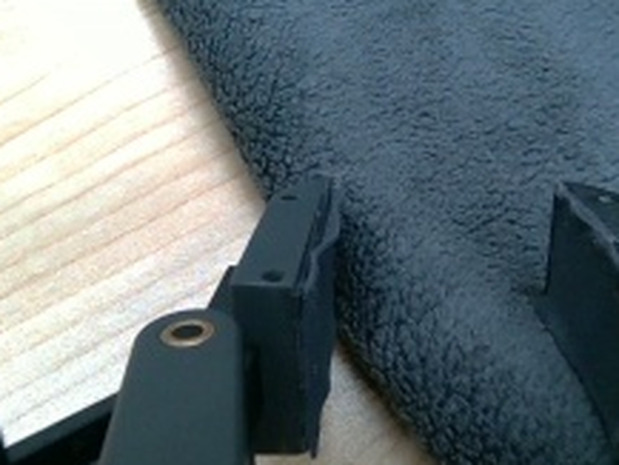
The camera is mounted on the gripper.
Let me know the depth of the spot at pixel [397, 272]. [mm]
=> 97 mm
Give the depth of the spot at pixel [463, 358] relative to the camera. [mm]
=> 89 mm
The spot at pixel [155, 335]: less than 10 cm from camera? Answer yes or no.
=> Yes
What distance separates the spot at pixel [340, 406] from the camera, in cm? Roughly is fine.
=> 10 cm
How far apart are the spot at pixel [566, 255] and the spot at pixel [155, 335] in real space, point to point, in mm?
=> 58 mm
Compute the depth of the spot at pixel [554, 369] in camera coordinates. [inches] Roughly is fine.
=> 3 in
